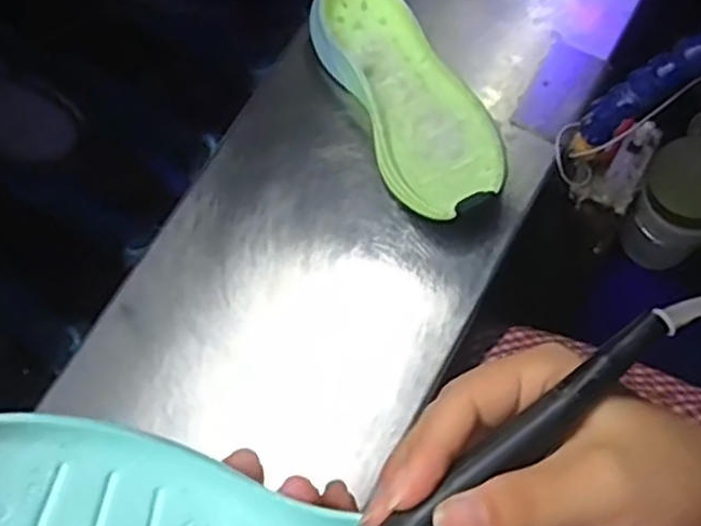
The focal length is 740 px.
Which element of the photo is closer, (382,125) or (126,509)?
(126,509)

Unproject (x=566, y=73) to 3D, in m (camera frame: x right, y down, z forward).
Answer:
(0.174, -0.152, 0.590)

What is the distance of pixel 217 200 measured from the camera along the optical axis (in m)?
0.576

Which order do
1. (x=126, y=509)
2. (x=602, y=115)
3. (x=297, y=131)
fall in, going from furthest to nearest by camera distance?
(x=297, y=131) > (x=602, y=115) > (x=126, y=509)

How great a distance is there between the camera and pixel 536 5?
623 millimetres

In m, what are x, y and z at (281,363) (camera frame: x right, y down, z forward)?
(-0.049, 0.072, 0.533)

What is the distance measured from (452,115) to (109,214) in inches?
11.71

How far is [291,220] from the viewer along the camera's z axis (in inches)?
22.41

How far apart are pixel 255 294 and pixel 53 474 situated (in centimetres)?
32.1

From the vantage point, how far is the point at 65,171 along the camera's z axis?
2.077 feet

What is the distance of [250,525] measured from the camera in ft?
0.793

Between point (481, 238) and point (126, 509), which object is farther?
point (481, 238)

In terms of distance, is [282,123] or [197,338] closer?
[197,338]

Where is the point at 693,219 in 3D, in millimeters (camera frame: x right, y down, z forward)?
(269, -34, 571)

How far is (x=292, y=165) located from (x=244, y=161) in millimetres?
37

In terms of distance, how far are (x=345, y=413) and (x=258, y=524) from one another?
27.9 centimetres

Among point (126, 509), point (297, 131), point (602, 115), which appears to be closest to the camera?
point (126, 509)

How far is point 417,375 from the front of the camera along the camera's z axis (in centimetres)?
52.1

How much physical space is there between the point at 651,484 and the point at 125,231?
507mm

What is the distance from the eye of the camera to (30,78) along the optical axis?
0.669 metres

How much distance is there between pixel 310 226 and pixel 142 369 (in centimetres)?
16.0

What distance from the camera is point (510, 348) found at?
588 mm

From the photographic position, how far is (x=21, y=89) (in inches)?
25.95
